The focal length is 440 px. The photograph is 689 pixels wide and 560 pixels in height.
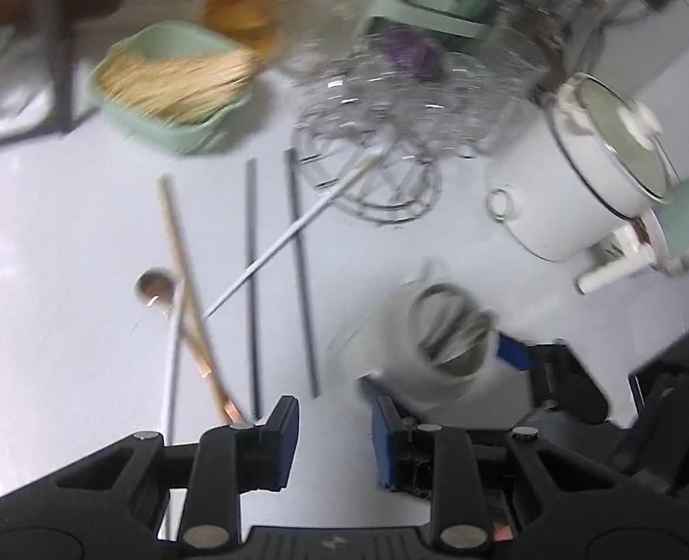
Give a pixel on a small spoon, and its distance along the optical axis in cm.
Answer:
(155, 288), 33.2 cm

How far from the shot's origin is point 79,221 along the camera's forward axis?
1.076 ft

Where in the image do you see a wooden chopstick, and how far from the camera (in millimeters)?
(186, 266), 349 millimeters

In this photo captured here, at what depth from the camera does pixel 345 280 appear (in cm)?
40.0

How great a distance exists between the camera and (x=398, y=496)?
13.24 inches

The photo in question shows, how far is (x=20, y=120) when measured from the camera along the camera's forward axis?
1.034 ft

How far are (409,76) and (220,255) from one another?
236 millimetres

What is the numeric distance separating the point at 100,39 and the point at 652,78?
112.4cm

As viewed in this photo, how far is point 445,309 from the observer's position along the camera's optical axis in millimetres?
270

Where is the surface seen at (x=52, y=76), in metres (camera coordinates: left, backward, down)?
(0.245, -0.282, -0.178)

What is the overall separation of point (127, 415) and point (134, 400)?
1.3 cm

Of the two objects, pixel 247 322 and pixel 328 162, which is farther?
pixel 328 162

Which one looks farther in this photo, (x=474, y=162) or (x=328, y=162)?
(x=474, y=162)

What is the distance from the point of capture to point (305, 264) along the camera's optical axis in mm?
391

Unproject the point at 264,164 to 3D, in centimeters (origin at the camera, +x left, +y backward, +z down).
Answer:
(7.8, -41.9, -11.4)

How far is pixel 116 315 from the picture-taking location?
1.024 ft

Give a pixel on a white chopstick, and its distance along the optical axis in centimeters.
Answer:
[291, 231], 38.8 centimeters

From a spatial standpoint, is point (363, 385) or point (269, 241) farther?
point (269, 241)

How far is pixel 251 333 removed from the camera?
34.8 cm

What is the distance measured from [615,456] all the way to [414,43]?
37.9cm
